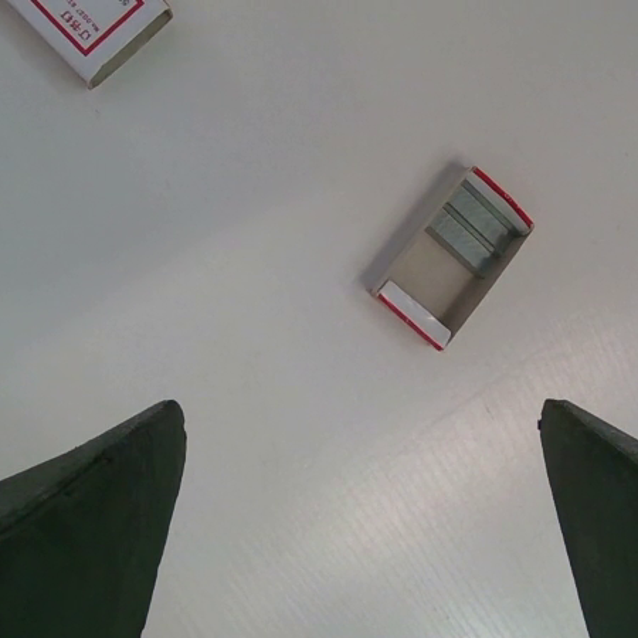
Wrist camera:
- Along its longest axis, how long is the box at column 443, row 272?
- 69 mm
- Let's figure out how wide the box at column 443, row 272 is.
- 39 mm
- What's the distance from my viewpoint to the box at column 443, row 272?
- 258 mm
